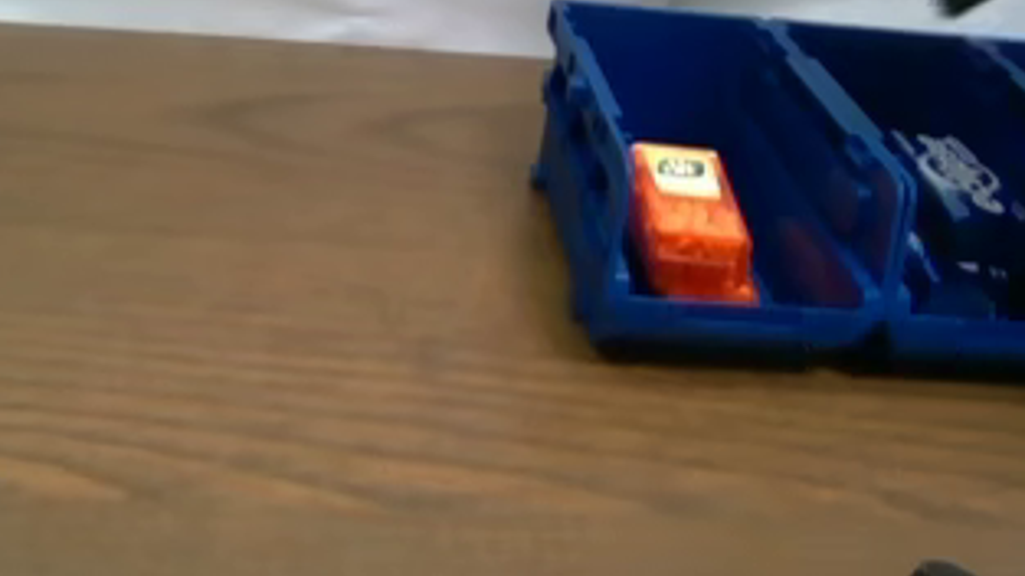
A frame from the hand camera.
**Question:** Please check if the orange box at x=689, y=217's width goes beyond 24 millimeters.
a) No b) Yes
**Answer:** b

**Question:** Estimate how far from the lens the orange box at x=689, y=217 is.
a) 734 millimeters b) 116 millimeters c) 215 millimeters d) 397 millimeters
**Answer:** d

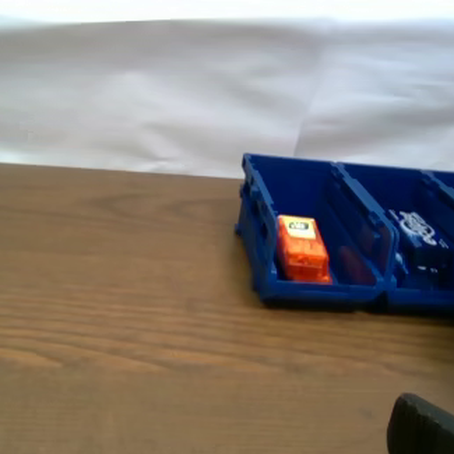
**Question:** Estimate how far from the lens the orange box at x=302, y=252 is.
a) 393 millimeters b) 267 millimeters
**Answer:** a

